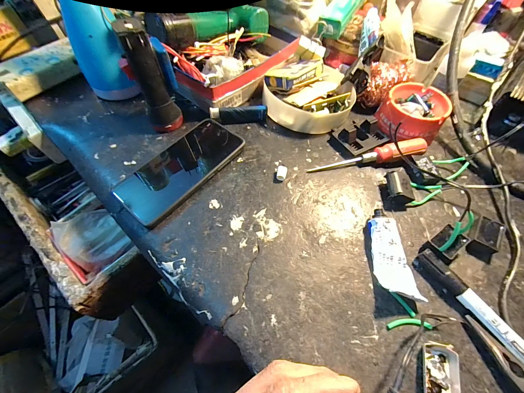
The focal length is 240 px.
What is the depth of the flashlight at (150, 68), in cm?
29.8
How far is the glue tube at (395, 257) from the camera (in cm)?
24.1
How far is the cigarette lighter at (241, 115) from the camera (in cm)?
34.5
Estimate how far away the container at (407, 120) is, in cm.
33.4
